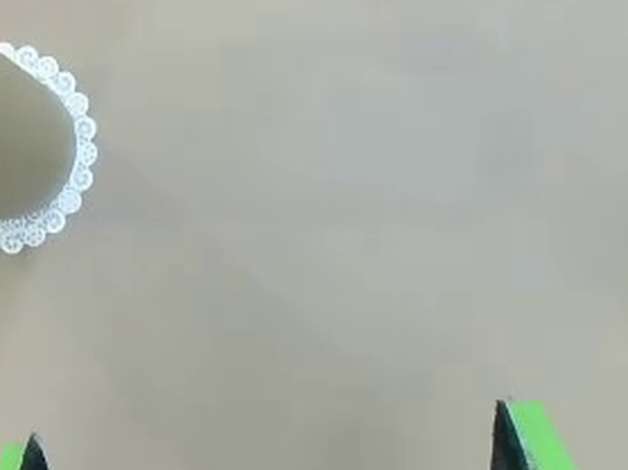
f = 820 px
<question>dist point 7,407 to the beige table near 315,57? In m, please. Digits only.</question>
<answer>0.216</answer>
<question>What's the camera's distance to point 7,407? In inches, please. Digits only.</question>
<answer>14.2</answer>
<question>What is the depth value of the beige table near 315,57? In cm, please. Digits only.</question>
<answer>36.0</answer>
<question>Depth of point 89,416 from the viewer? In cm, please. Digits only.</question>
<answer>36.2</answer>
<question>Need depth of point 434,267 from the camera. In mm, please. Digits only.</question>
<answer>365</answer>
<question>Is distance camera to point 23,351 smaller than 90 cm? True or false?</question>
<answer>True</answer>
